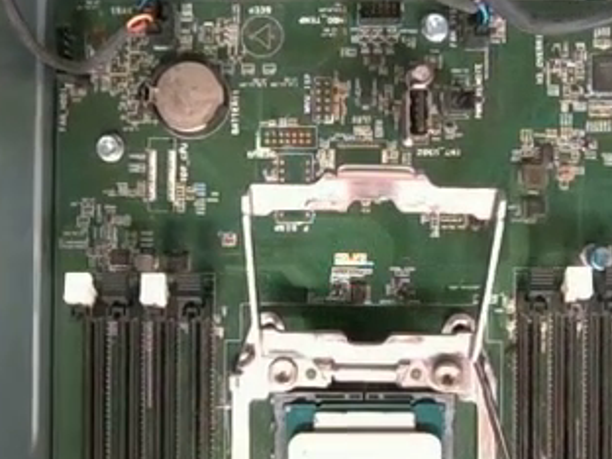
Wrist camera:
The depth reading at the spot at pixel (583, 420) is 22.0 cm.
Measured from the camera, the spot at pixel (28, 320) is 21.9 cm away.
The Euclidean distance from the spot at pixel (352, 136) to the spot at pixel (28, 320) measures 10.5 cm.
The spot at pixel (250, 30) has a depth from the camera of 22.8 cm.
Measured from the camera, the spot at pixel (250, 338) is 22.5 cm away.
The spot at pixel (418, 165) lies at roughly 22.3 cm from the camera.
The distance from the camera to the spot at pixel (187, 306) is 21.9 cm.
